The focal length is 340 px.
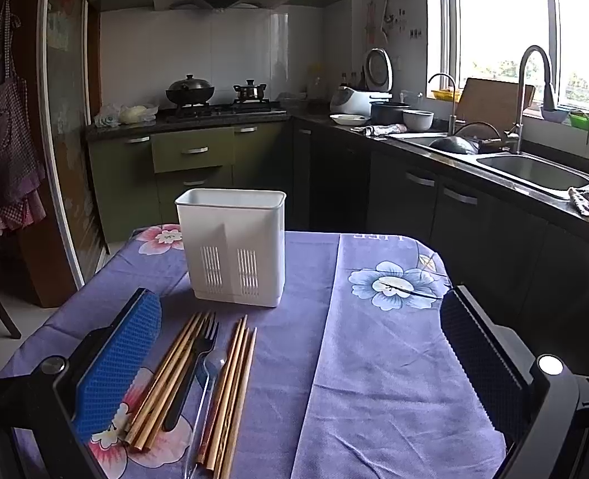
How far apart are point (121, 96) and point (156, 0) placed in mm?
742

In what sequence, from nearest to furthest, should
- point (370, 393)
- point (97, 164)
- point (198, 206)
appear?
point (370, 393) < point (198, 206) < point (97, 164)

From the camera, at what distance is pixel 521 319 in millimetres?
752

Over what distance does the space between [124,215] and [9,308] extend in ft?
3.143

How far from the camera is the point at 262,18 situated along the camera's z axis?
219.3cm

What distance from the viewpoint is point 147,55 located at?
2.029 m

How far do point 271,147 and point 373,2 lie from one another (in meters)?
1.218

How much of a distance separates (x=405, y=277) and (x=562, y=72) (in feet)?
4.143

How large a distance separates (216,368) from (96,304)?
244 mm

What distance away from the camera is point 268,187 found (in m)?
2.197

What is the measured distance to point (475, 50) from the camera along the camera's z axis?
1.414 m

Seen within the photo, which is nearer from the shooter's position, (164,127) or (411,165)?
(411,165)

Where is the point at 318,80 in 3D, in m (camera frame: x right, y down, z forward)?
(0.189, -1.236, 2.485)

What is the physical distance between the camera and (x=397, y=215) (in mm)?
1244

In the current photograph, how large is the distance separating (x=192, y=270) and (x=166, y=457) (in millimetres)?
277

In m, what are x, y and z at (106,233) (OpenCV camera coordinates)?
(-1.204, -0.013, 1.975)

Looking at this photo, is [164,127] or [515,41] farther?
[164,127]

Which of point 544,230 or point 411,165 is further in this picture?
point 411,165

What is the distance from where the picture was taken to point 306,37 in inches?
93.51

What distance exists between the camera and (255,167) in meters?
2.102

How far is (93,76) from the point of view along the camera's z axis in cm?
182.9

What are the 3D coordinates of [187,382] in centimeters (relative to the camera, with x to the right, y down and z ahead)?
(-12.3, 16.9, 36.4)

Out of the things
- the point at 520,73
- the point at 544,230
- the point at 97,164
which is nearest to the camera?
the point at 544,230
